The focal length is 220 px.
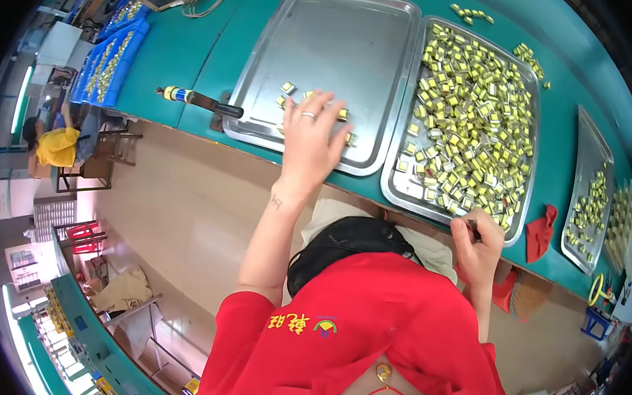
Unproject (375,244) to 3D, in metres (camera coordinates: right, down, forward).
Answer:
(0.110, 0.086, 0.393)

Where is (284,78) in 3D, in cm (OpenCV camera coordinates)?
(-5.8, -21.7, 36.2)

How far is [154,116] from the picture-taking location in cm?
43.3

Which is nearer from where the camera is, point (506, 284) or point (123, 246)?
point (506, 284)

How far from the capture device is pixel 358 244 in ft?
1.306

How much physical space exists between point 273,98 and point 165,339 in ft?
6.988

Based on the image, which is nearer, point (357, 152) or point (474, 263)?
point (474, 263)

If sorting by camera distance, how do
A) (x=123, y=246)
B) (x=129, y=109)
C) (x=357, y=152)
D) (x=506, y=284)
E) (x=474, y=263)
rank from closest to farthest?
1. (x=474, y=263)
2. (x=357, y=152)
3. (x=129, y=109)
4. (x=506, y=284)
5. (x=123, y=246)

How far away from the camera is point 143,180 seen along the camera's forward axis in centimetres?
135.8

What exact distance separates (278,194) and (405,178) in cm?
19.8

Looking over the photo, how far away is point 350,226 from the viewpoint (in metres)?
0.462

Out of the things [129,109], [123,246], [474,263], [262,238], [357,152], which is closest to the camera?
[474,263]

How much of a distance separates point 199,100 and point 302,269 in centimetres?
37.4

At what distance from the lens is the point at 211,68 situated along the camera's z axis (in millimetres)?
394

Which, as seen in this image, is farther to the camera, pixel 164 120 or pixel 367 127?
pixel 164 120

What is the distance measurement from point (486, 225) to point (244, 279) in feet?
1.185

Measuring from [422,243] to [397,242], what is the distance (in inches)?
3.50

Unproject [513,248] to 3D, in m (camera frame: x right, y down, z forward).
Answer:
(0.371, 0.093, 0.284)

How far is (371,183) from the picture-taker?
33.5 cm

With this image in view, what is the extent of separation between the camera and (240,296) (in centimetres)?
29.3

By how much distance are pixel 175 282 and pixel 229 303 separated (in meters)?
1.481

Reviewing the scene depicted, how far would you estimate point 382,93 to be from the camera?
33.2cm

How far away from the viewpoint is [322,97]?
0.292m
